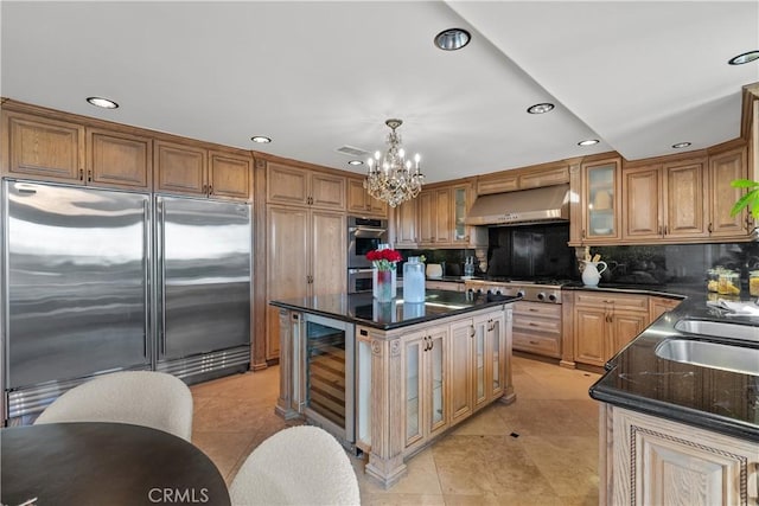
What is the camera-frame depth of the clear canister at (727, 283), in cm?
283.0
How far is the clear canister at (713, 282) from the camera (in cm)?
309.8
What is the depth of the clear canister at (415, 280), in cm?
248.6
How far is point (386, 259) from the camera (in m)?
2.416
